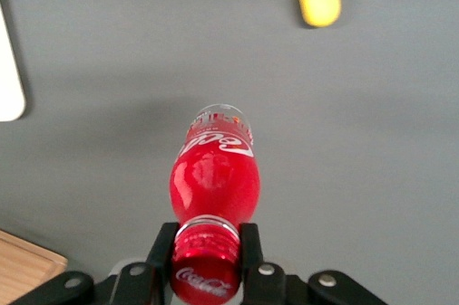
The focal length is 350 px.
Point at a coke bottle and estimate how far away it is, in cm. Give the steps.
Pixel: (214, 185)
Endpoints: (172, 205), (256, 205)
Size in the image = 256 − 172 = 84 px
True size ≈ 4.2 cm
Distance from the camera = focal length × true size ÷ size in the image = 350 × 4.2 ÷ 84 = 17.5 cm
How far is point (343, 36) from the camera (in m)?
0.49
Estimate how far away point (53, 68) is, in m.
0.51
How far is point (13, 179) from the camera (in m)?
0.58
